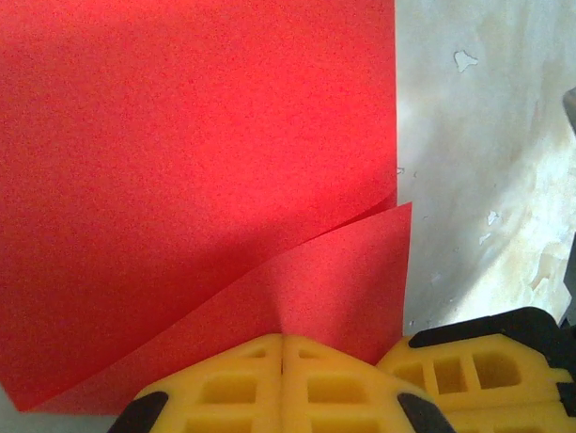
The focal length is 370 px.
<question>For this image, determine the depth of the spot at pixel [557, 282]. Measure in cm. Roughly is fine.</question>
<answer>26 centimetres</answer>
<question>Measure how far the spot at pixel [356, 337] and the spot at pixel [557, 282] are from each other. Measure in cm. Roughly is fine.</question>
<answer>22 centimetres</answer>
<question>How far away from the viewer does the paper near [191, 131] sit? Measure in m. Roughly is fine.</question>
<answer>0.07 metres</answer>
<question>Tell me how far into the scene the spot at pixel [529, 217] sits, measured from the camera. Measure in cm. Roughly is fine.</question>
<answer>20 centimetres</answer>
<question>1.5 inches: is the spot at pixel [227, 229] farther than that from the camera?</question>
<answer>Yes</answer>
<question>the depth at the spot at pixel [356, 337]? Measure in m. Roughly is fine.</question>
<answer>0.11 metres</answer>
